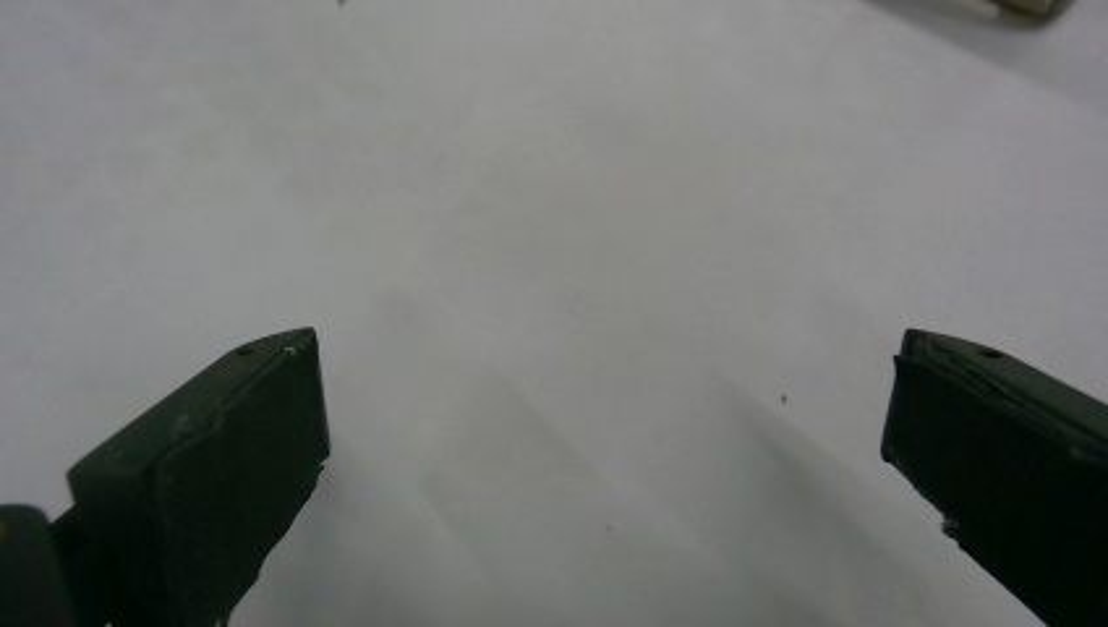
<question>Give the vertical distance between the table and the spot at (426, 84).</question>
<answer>approximately 0.0cm</answer>
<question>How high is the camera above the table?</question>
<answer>approximately 11.8cm</answer>
